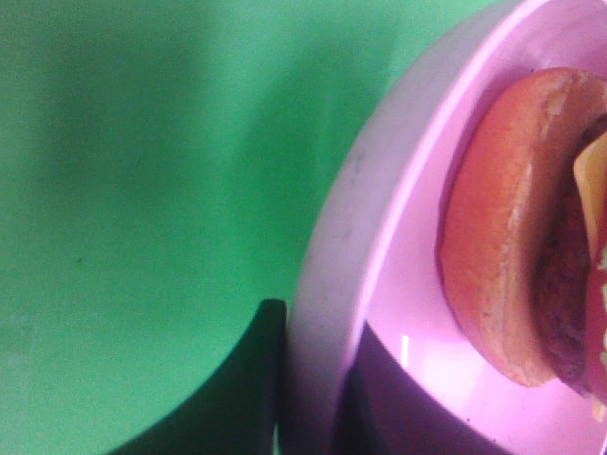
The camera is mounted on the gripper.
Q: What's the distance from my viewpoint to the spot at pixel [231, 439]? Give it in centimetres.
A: Approx. 6.4 centimetres
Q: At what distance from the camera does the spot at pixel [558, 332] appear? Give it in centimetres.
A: Approx. 13.6 centimetres
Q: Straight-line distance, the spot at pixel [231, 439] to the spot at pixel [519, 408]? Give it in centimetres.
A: Approx. 15.9 centimetres
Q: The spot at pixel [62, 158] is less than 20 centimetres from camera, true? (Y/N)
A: Y
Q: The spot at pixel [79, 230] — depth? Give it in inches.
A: Approx. 6.2 inches
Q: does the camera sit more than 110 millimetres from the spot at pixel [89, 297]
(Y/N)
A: Y
